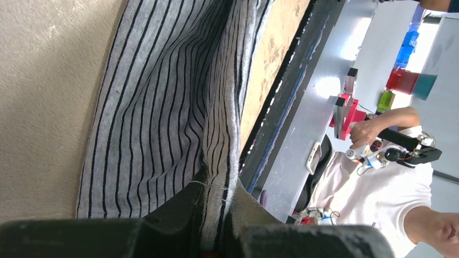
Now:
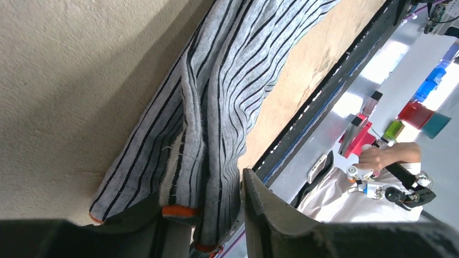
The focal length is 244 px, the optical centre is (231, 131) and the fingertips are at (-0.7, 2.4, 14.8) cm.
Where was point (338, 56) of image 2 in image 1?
[287, 43]
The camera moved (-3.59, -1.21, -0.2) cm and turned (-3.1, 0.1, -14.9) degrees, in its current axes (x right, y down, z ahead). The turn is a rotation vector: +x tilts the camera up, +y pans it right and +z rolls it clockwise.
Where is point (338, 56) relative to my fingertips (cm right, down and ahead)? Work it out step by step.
Match in image 1: (287, 43)
Lens distortion: small
Without the rotation = (287, 43) rotated by (3.1, -0.1, 14.9) degrees = (311, 46)
Parallax in x = 311 − 338 = -27 px
Pixels from centre = 311 − 231 = 80 px
Depth = (focal length × move right − pixels from centre × move ahead) ÷ parallax = (244 × (-3.59) − 80 × (-0.2)) ÷ (-27) = (-875.96 − (-16)) ÷ (-27) = -859.96 ÷ (-27) = 31.9 cm
Right of the camera = (x − centre x) × depth ÷ focal length = (338 − 231) × 31.9 ÷ 244 = 14.0 cm
Down from the camera = (y − centre y) × depth ÷ focal length = (56 − 131) × 31.9 ÷ 244 = -9.8 cm
Offset = (right, down, depth) − fingertips = (14.0, -9.8, 31.9) − (-0.7, 2.4, 14.8) = (14.7, -12.2, 17.1) cm
Between the fingers? no
